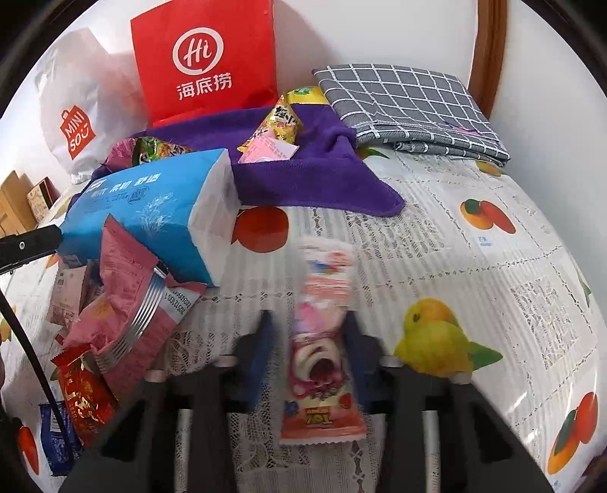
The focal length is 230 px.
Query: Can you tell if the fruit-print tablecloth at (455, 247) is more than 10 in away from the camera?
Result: nope
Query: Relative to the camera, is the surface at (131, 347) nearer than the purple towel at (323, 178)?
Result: yep
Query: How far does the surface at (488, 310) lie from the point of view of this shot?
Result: about 125 mm
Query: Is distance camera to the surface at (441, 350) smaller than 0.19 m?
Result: yep
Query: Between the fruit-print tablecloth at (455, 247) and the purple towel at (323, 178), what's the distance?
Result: about 121 mm
